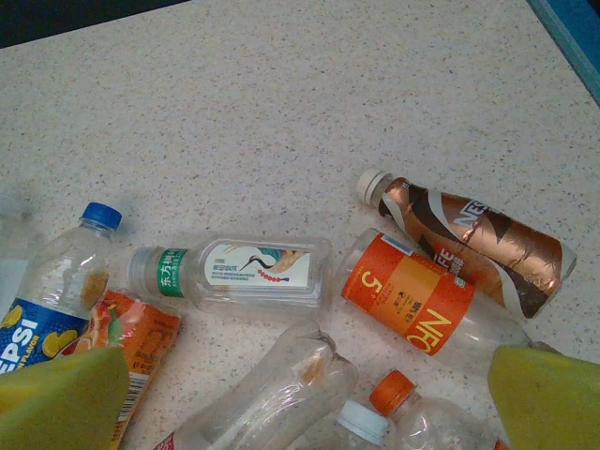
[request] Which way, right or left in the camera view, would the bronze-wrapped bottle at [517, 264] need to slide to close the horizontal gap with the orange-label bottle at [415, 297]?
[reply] left
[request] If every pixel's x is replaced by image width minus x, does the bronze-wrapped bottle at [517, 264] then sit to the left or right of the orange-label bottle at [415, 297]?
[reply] left
